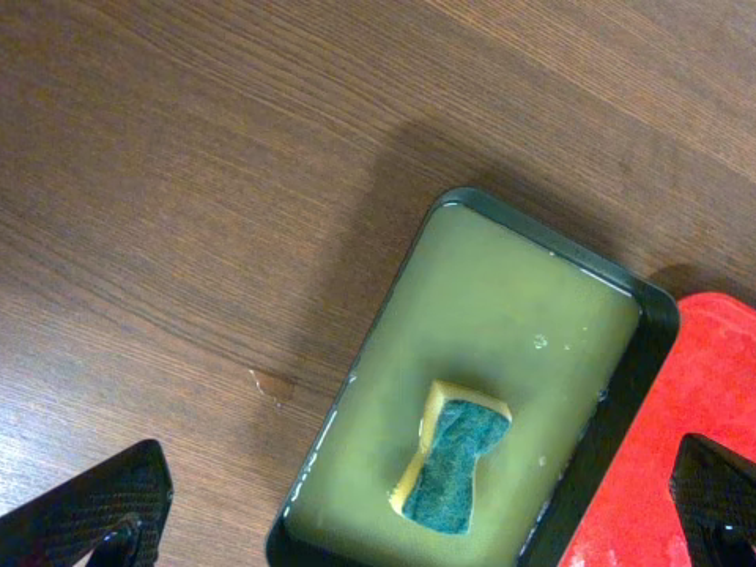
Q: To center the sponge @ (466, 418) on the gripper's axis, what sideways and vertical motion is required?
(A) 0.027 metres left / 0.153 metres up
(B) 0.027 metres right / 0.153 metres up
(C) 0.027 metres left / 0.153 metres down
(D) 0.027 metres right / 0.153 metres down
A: (D)
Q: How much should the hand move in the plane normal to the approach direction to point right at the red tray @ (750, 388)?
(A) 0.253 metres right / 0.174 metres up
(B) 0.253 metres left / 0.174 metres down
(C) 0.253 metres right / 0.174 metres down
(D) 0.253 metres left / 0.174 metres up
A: (C)
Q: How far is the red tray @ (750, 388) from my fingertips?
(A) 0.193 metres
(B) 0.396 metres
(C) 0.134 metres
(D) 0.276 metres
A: (B)
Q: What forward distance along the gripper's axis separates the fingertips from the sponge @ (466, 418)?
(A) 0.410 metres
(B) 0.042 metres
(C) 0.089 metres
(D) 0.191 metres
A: (D)
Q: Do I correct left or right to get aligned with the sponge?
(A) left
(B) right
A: (B)
